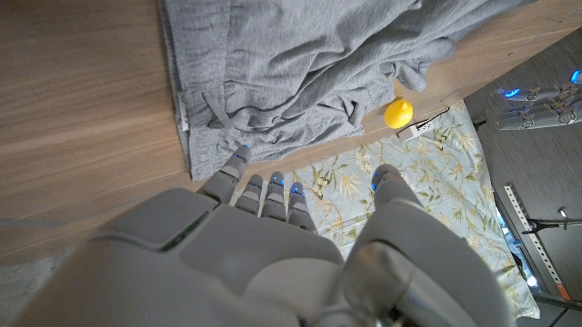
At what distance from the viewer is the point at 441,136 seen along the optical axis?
0.997 meters

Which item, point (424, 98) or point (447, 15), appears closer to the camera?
point (447, 15)

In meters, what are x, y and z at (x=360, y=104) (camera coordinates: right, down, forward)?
(0.116, -0.107, 0.356)

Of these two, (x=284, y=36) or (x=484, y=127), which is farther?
(x=484, y=127)

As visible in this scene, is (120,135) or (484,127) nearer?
(120,135)

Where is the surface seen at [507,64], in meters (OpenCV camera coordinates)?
(0.607, -0.281, 0.575)

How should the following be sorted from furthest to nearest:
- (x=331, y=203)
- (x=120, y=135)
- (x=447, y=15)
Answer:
(x=331, y=203) → (x=120, y=135) → (x=447, y=15)

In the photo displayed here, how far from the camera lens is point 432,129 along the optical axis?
913mm

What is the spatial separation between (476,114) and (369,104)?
6.454ft

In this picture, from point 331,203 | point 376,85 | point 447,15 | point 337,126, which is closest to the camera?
point 447,15

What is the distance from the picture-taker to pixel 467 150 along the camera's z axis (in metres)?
0.985

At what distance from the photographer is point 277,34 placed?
16.3 cm

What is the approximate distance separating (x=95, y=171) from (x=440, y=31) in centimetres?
44.0

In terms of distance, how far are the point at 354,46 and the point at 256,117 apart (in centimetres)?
12.8

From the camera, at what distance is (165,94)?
19.0 centimetres

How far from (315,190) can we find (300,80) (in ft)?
1.967

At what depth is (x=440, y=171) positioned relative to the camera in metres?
0.943

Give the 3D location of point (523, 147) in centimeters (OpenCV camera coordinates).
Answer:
(172.8, -16.1, 152.7)

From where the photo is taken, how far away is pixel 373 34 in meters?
0.205

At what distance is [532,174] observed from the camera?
1.525 meters

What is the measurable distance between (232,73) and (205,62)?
25 mm

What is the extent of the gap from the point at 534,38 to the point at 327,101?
548 mm

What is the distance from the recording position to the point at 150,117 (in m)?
0.210
